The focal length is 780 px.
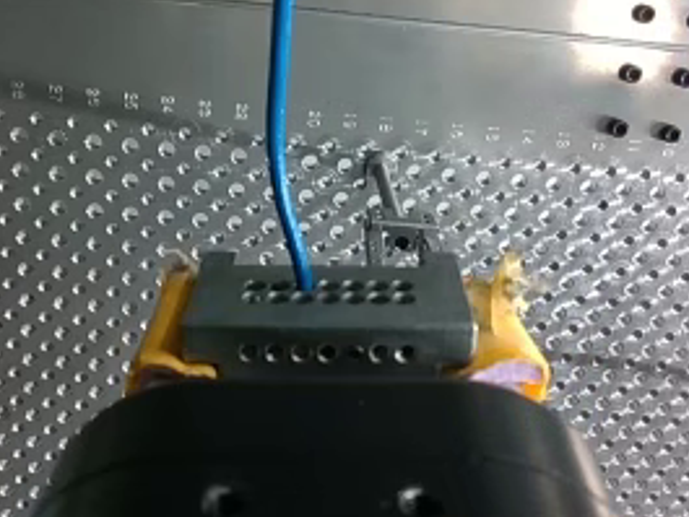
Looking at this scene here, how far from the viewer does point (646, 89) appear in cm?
43.1

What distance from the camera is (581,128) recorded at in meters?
0.44

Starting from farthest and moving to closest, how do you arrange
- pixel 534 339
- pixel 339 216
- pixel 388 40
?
pixel 534 339 → pixel 339 216 → pixel 388 40

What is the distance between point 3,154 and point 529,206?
0.30 meters

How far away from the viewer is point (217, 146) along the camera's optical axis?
1.417 ft

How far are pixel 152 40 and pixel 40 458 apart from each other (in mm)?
279

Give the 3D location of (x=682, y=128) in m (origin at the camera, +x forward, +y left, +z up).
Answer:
(0.440, -0.188, 0.073)

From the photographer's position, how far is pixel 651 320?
0.48m

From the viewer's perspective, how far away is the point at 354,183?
1.459ft

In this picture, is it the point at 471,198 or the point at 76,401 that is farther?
the point at 76,401

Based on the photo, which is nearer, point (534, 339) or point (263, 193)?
point (263, 193)

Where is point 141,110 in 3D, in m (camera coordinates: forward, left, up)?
(0.424, 0.111, 0.081)

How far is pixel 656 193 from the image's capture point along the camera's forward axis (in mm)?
456

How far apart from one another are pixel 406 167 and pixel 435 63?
59mm

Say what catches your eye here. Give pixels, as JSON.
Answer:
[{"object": "dark connector", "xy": [323, 310]}]

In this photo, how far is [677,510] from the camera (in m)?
0.54

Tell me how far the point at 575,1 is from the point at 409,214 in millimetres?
144

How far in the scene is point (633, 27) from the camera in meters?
0.42
